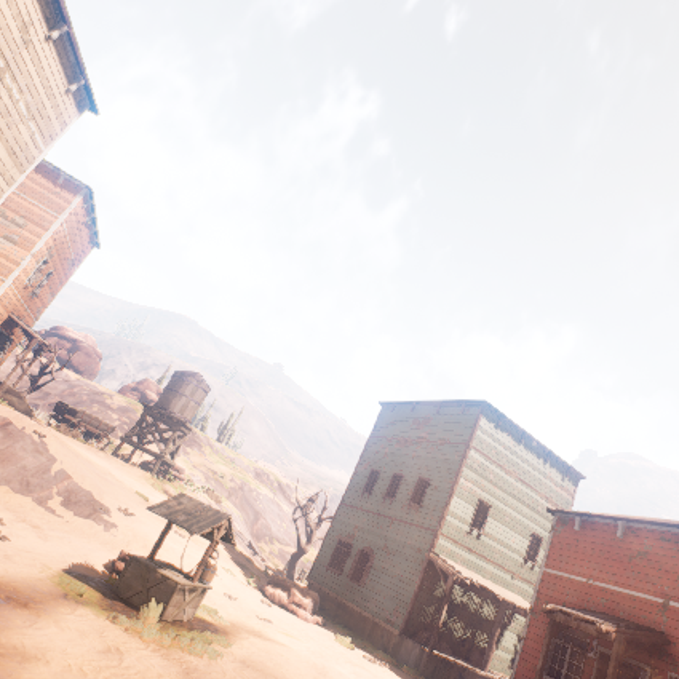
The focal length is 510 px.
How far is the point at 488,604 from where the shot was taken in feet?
71.6

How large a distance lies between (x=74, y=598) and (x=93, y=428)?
23341mm

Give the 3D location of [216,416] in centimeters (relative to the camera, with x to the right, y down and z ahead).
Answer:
(-1829, 1183, 7989)

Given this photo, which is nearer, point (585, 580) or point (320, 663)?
point (320, 663)

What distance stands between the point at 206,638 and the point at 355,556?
14596 millimetres

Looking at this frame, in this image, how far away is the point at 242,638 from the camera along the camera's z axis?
1226 cm

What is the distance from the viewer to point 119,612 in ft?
33.6

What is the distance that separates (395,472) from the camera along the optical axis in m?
25.4

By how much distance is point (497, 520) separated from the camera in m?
22.6

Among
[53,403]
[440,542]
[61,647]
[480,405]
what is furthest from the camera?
[53,403]

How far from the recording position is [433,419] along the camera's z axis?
25337mm

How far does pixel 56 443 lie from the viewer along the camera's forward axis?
67.8ft

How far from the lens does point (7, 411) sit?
67.1 feet

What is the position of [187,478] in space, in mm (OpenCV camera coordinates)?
(-11642, 10966, 41160)

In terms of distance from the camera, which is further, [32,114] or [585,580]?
[585,580]

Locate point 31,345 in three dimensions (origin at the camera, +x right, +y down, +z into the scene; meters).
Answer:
(-15.73, 0.38, 27.97)

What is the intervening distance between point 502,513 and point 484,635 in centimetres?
514

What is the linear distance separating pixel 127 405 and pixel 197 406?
1730 centimetres

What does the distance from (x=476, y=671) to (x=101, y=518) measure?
14743mm

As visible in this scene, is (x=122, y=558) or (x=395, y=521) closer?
(x=122, y=558)

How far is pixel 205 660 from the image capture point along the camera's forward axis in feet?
30.6

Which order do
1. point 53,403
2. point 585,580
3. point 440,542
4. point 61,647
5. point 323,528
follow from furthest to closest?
point 323,528, point 53,403, point 440,542, point 585,580, point 61,647

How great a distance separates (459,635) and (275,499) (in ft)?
106
